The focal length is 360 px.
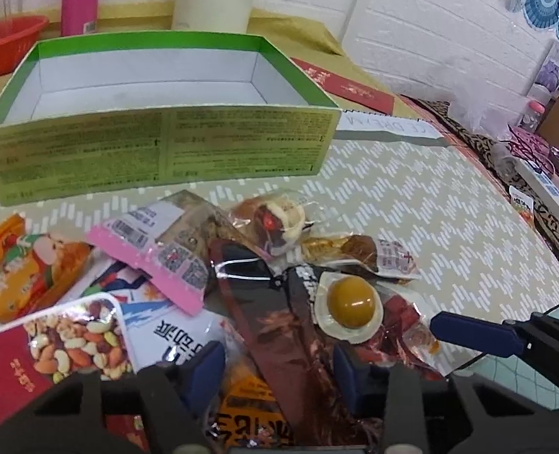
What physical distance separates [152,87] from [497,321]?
0.438m

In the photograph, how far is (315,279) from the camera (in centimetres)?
19.6

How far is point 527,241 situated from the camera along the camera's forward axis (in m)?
0.354

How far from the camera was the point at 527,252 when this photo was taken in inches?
13.44

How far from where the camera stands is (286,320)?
0.172 metres

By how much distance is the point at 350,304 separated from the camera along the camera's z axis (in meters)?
0.178

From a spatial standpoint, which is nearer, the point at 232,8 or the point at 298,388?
the point at 298,388

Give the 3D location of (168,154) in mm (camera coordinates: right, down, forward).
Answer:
(-82, -54, 256)

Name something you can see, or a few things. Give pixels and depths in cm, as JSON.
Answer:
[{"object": "red nut packet", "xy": [21, 365], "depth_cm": 12.5}, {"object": "sealed brown egg", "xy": [350, 306], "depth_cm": 17.8}, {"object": "long dark brown packet", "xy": [273, 321], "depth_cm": 17.1}, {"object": "open green box", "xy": [162, 152], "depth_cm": 25.2}]

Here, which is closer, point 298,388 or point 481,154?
point 298,388

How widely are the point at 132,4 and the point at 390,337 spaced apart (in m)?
0.661

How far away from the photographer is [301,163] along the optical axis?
0.313m

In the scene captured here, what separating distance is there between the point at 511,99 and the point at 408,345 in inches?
51.28

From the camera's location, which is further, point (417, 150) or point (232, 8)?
point (232, 8)

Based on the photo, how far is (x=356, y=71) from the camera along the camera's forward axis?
63.7cm

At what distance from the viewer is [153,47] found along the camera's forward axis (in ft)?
1.219

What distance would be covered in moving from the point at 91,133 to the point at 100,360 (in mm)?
150

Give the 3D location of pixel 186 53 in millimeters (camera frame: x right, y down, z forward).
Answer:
(-114, -212, 393)
